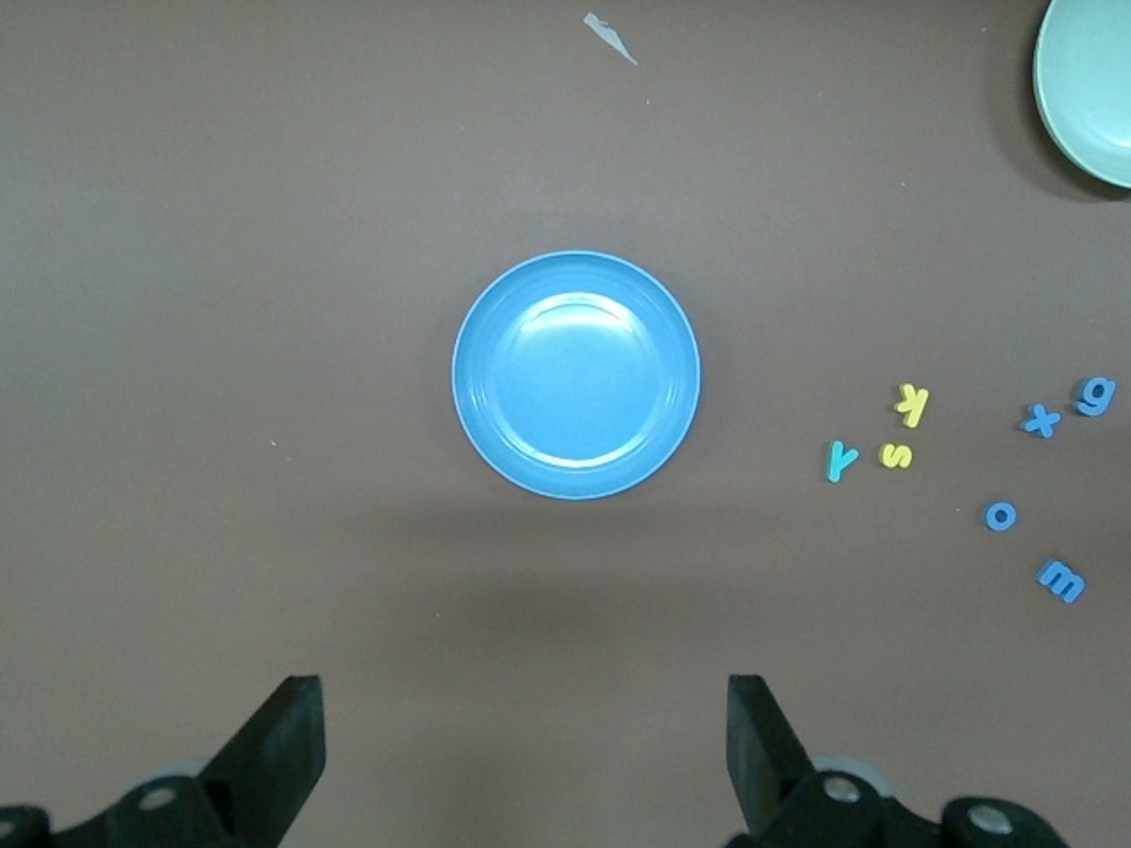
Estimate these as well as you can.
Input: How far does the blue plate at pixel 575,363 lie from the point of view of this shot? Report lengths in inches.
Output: About 22.0 in from the camera.
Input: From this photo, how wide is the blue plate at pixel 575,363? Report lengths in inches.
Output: The blue plate at pixel 575,363: about 7.7 in.
